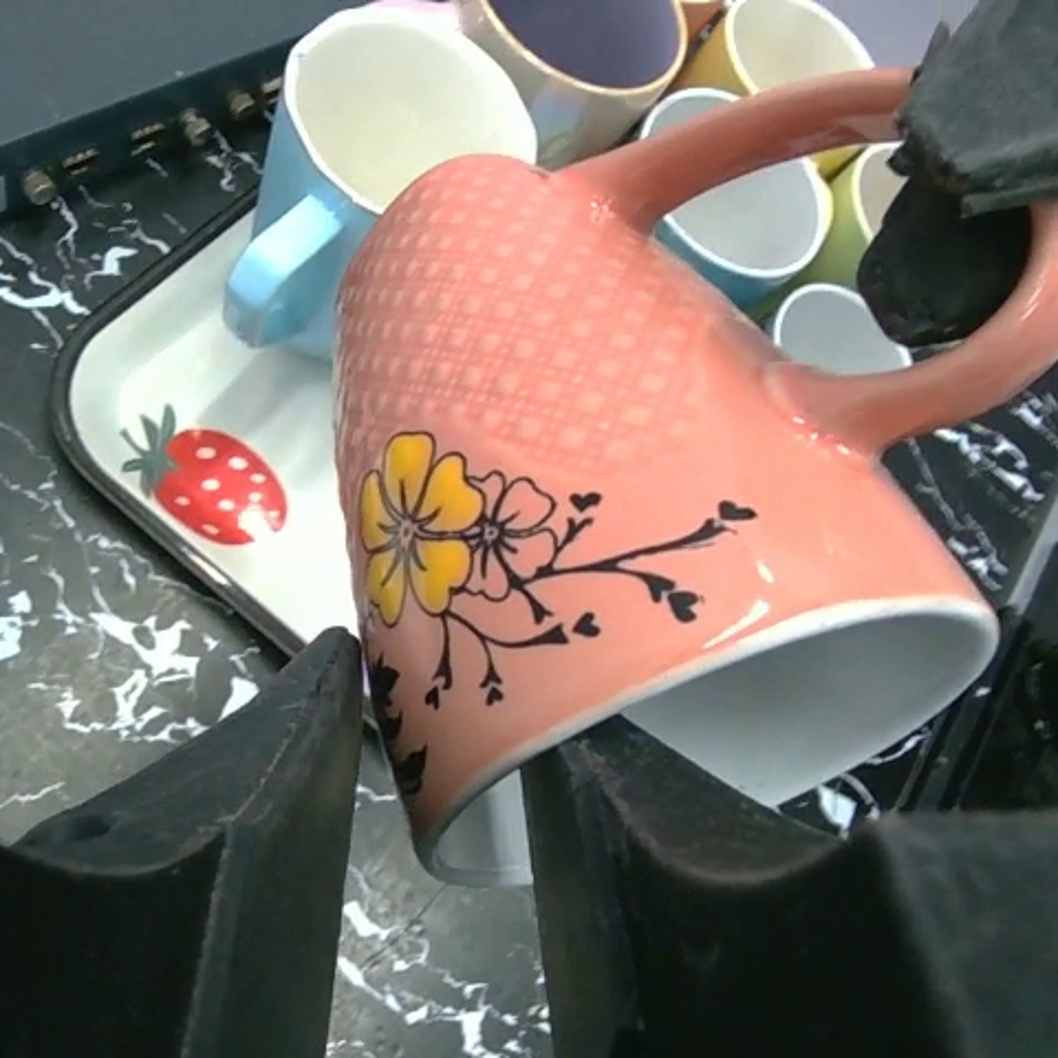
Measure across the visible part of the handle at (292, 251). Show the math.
True span ≈ 4.8 cm
Edges: (247, 343), (318, 201)
Span in pixels = √((318 - 247)² + (343 - 201)²) = 159 px
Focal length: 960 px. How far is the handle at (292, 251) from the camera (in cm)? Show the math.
Distance = focal length · true span / span in pixels = 960 · 4.8 / 159 = 29.0 cm
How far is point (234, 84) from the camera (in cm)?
37.8
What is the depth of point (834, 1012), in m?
0.04
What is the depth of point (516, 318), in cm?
12.3
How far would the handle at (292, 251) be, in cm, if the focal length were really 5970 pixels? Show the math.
Distance = focal length · true span / span in pixels = 5970 · 4.8 / 159 = 180.2 cm
